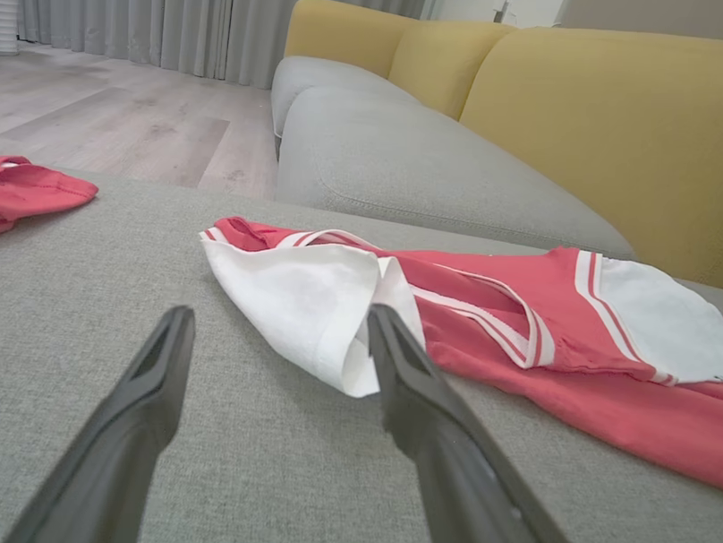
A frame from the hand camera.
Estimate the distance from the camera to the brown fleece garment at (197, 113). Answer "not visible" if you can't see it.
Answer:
not visible
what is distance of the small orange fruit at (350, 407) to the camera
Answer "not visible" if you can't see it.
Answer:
not visible
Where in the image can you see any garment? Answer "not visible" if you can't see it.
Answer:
(601, 390)
